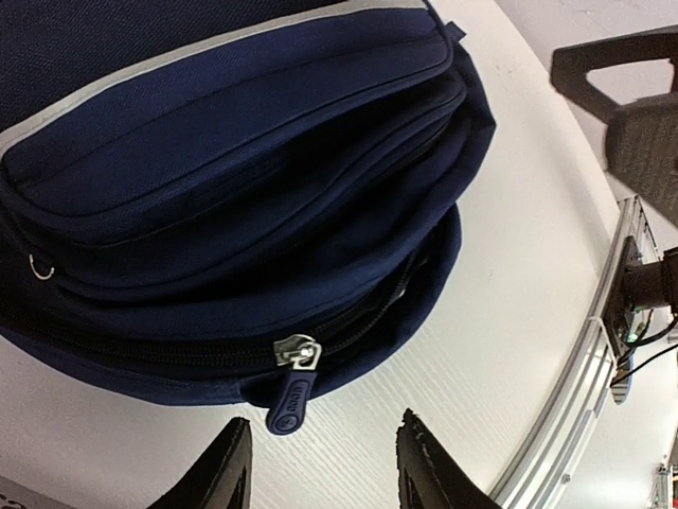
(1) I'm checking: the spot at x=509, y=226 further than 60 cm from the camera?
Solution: no
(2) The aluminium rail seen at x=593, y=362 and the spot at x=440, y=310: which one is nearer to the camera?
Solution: the spot at x=440, y=310
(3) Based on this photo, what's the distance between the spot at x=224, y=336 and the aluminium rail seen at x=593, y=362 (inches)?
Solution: around 16.0 in
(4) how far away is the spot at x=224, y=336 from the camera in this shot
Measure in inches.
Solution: around 4.2 in
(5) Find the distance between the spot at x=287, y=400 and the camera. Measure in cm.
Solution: around 11.2 cm
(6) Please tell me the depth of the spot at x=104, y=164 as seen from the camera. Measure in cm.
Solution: around 10.2 cm
